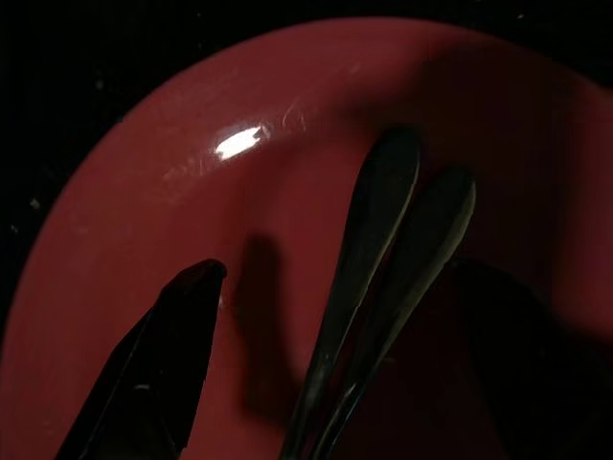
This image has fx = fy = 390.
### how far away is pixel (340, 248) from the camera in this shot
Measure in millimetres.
Roughly 121 mm.

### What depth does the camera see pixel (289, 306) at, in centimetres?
Roughly 12.3 cm.

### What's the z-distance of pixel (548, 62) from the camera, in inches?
Roughly 4.0 in.

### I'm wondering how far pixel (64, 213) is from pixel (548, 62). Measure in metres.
Roughly 0.161 m.

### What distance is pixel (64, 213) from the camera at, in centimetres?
Roughly 14.1 cm.

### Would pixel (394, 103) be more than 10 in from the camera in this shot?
No.

